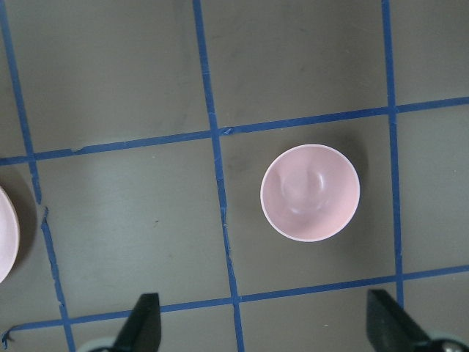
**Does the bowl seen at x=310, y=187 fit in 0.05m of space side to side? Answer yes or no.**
no

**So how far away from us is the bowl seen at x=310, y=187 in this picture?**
45.8cm

